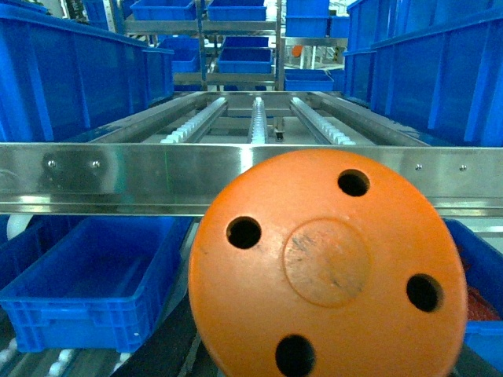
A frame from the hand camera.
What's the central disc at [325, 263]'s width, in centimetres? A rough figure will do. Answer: I'd put it at 2 cm.
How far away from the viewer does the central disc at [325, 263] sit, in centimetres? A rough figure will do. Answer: 7 cm, roughly.
